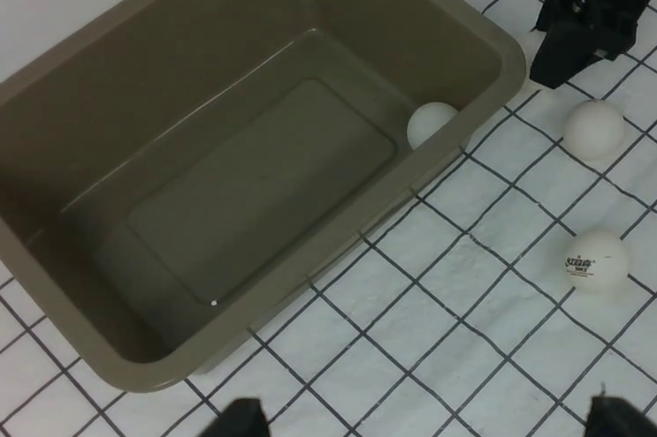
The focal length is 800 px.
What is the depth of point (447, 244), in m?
0.53
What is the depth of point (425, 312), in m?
0.50
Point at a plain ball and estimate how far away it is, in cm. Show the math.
Location: (597, 263)
Endpoints: (568, 276), (625, 247)
Apparent size = √((625 - 568)² + (276 - 247)²) = 64 px
True size ≈ 3.8 cm
Depth = focal length × true size / apparent size = 800 × 3.8 / 64 = 47.5 cm
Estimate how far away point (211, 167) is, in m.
0.57
